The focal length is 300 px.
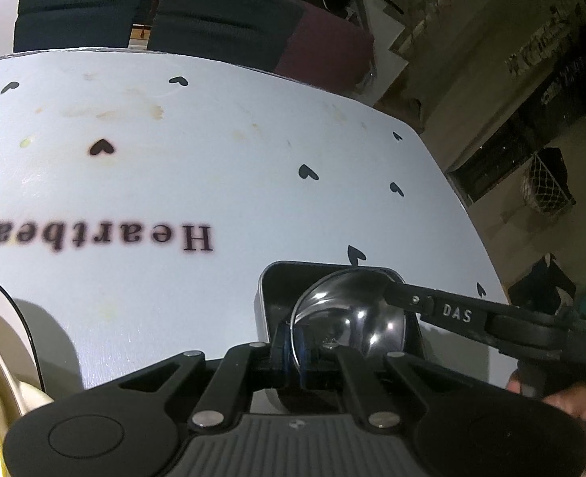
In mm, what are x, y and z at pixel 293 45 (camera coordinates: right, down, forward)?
(0, -1130, 1487)

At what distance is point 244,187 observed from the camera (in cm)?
28.8

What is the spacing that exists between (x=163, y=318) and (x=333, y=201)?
22.4 cm

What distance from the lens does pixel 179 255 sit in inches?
8.56

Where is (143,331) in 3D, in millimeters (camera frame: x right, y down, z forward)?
(-99, 60, 173)

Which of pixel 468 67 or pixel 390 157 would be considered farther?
pixel 468 67

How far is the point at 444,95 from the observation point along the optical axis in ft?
7.839

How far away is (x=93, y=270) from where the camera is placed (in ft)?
0.584

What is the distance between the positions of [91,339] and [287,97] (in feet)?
1.414

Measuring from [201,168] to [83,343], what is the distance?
0.190m

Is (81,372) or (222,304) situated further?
(222,304)

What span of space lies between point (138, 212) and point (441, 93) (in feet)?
9.972

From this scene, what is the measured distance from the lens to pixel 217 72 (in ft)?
1.328

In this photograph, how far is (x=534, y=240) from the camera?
5.270 feet

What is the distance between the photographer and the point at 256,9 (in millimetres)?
616

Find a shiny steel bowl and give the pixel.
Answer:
(347, 322)

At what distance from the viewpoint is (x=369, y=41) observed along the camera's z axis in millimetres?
1605

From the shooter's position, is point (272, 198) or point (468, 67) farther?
point (468, 67)
